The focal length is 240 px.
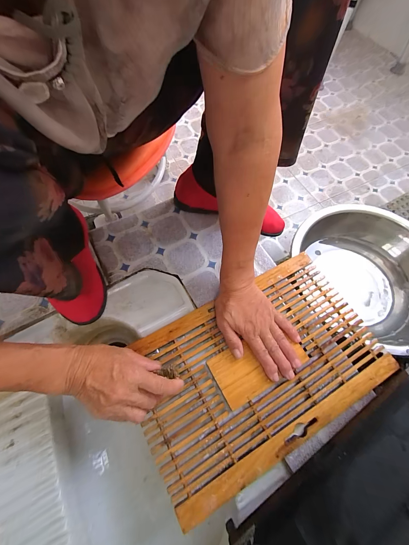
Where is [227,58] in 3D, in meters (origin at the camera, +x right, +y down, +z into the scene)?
(0.019, -0.176, 0.198)

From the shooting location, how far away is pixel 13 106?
0.139 meters

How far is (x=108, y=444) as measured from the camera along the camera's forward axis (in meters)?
0.414

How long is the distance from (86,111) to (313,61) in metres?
0.271

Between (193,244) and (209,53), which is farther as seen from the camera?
(193,244)

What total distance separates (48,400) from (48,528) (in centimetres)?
14.9

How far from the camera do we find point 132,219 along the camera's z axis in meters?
0.503

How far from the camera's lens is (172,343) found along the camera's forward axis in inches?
15.50

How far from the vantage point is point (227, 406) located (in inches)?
14.06

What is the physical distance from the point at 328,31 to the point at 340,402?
47.2cm

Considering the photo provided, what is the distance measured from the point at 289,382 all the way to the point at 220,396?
0.360 ft

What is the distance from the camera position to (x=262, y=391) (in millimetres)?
366

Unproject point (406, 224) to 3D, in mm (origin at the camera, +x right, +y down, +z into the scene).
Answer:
(458, -108, 546)

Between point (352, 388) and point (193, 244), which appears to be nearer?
point (352, 388)

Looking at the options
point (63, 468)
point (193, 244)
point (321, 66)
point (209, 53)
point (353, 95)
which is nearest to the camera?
point (209, 53)

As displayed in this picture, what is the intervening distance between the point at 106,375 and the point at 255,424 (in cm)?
22.4

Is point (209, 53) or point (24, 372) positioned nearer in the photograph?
point (209, 53)

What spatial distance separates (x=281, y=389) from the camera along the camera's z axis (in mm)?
368

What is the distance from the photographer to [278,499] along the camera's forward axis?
290 mm

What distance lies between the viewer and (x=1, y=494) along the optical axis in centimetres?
30.8

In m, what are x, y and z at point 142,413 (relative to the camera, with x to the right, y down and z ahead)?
(-0.080, 0.181, 0.306)

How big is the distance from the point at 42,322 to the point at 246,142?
1.385ft

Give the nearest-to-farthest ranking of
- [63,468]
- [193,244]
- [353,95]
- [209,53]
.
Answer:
[209,53], [63,468], [193,244], [353,95]
